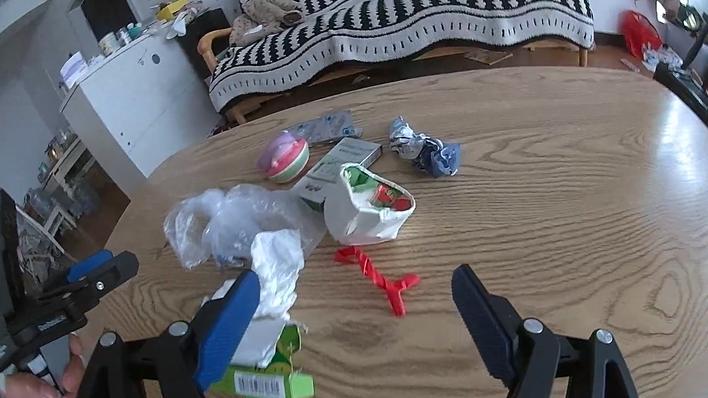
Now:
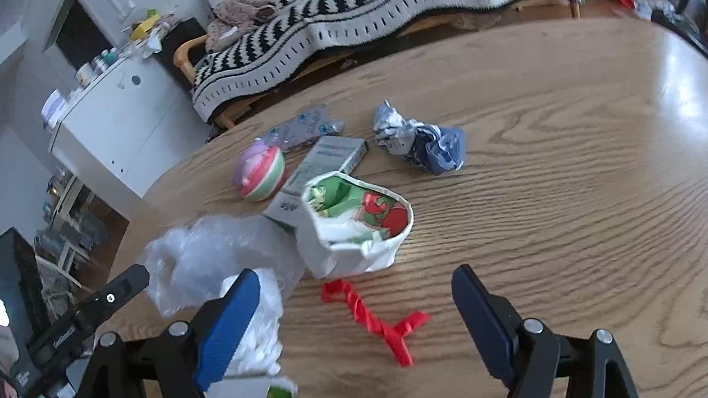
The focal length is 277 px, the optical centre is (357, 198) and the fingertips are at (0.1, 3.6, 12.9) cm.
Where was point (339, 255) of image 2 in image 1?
[362, 216]
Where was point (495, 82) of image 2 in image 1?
[493, 114]
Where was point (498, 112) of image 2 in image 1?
[491, 138]
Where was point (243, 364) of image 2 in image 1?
[261, 308]
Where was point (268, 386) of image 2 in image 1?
[281, 327]
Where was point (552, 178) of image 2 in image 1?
[525, 190]
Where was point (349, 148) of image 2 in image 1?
[367, 149]
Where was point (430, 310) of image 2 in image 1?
[421, 275]
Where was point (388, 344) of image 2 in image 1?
[388, 297]
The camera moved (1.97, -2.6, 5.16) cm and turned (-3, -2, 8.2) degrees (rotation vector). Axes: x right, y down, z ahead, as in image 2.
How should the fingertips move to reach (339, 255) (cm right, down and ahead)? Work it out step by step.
In image 1: (362, 216)
Lens distortion: small
Without the rotation = (362, 216) rotated by (3, 2, -8.2) degrees = (373, 200)
Shift in y = 200 - 255 = -55 px
Pixels from centre = 200 - 198 = 2 px
Depth = (focal length · move down - pixels from centre · move ahead) / shift = (277 · (-2.6) - 2 · 5.16) / (-55) = (-720.2 - 10.32) / (-55) = -730.52 / (-55) = 13.3 cm
Right of the camera = (x - centre x) · depth / focal length = (339 - 357) · 13.3 / 277 = -0.9 cm
Down from the camera = (y - centre y) · depth / focal length = (255 - 198) · 13.3 / 277 = 2.7 cm
From the fingertips = (right, down, depth) - fingertips = (-0.9, 2.7, 13.3) - (0.1, 3.6, 12.9) = (-1.0, -0.9, 0.4) cm
Between the fingers? maybe
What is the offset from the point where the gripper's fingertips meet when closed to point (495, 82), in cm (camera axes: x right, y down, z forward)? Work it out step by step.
In image 1: (493, 114)
Lens distortion: too large to triangulate
Depth ≈ 23.1 cm
Right of the camera ≈ 13.7 cm
Down from the camera ≈ -11.5 cm
From the fingertips = (right, down, depth) - fingertips = (13.7, -11.5, 23.1) - (0.1, 3.6, 12.9) = (13.6, -15.1, 10.2) cm
Between the fingers? no
